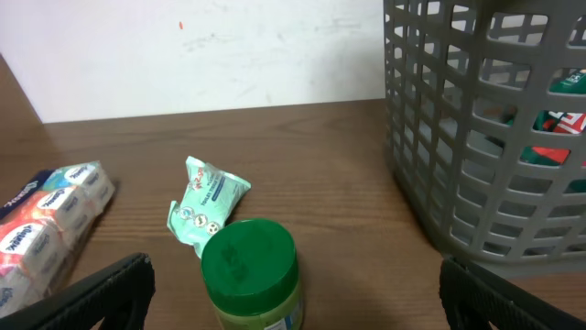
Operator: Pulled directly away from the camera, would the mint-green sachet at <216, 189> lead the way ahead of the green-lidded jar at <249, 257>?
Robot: yes
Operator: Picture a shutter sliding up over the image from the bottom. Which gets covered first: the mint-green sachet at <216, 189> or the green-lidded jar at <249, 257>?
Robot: the green-lidded jar
